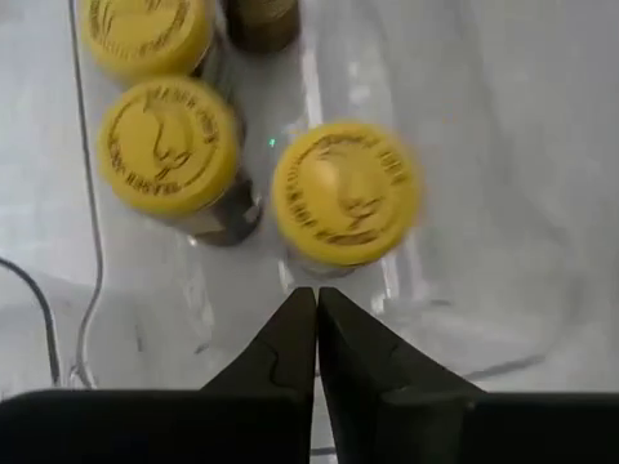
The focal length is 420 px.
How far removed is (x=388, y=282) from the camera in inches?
9.58

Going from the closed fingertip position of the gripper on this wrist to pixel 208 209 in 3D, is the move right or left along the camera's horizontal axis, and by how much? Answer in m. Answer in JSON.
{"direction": "left", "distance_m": 0.038}

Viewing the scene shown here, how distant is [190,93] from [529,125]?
0.698ft

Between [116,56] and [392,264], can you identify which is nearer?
[116,56]

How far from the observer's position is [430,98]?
0.862 ft

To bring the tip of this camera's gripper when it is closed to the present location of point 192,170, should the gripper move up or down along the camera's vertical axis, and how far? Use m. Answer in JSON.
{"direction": "up", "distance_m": 0.040}

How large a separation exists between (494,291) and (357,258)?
147 millimetres

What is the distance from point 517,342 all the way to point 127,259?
0.23m

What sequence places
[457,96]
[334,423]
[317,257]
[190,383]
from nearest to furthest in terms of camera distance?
[334,423], [317,257], [190,383], [457,96]

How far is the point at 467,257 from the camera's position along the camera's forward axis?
0.808 feet

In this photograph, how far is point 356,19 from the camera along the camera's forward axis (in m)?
0.27

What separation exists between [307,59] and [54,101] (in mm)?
167

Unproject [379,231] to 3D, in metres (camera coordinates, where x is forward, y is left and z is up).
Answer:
(0.129, -0.021, 0.000)

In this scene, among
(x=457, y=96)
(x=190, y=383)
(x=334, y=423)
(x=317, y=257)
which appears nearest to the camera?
(x=334, y=423)

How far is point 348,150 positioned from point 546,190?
0.17m

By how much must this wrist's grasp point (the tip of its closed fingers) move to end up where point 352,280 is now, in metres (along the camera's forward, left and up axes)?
(0.134, -0.022, -0.008)

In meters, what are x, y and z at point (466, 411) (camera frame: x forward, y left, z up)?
(0.039, -0.014, -0.017)

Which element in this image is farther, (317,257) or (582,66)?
(582,66)

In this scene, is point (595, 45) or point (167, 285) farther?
point (595, 45)

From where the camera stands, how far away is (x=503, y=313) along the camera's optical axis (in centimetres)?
24.1

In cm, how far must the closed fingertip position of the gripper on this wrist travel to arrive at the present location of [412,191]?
4.8

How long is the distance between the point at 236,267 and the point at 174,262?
0.123ft

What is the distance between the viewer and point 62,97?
261mm

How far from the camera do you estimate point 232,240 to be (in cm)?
23.5

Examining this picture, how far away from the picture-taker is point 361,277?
0.24m

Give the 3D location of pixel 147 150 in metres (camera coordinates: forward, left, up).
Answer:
(0.134, 0.053, 0.027)

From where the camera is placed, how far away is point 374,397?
6.2cm
